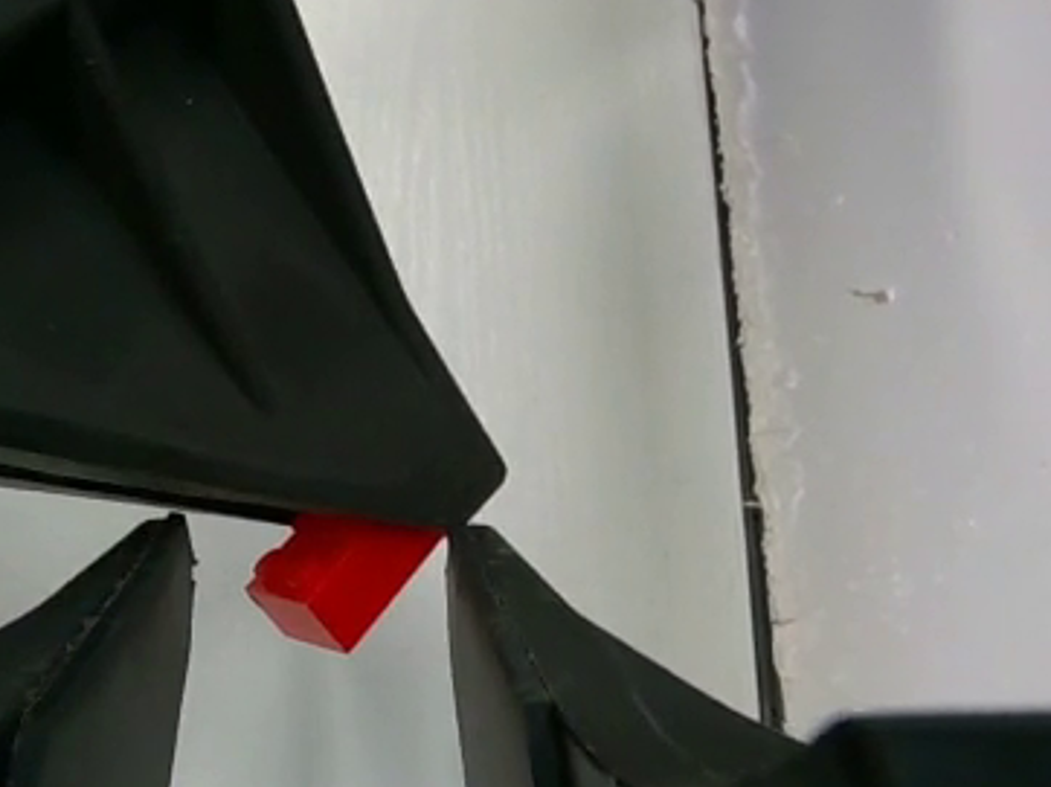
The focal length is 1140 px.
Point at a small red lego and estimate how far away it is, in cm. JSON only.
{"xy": [341, 579], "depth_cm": 14.2}
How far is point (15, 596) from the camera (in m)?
0.318
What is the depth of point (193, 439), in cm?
12.2
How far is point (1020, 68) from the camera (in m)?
0.360
